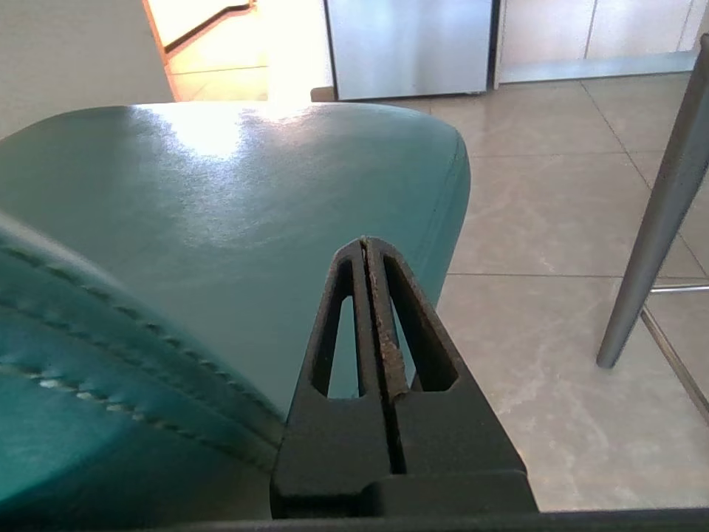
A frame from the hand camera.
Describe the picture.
A black gripper points toward a teal padded chair on a beige tiled floor, with a grey metal leg to the right and cabinets in the background.

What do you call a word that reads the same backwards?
A palindrome

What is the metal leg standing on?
The metal leg is standing on the tiled floor.

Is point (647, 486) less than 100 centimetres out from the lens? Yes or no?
Yes.

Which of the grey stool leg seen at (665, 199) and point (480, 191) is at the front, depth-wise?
It looks like the grey stool leg seen at (665, 199) is nearer.

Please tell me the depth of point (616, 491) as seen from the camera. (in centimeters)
Its depth is about 72.5 centimetres.

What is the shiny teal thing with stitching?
A padded chair

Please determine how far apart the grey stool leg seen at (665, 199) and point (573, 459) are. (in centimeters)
Roughly 42.0 centimetres.

